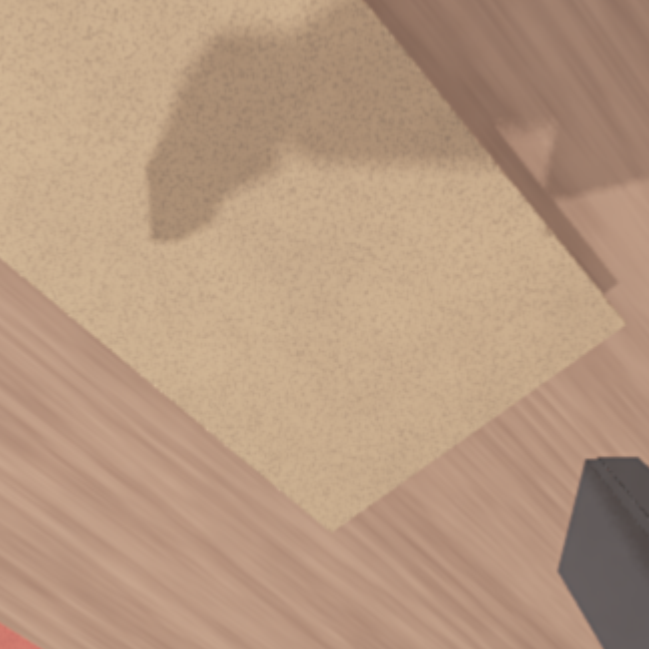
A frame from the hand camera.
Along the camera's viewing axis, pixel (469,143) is 182 mm out.
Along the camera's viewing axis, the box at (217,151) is 170 mm out.
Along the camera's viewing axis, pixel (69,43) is 147 mm out.
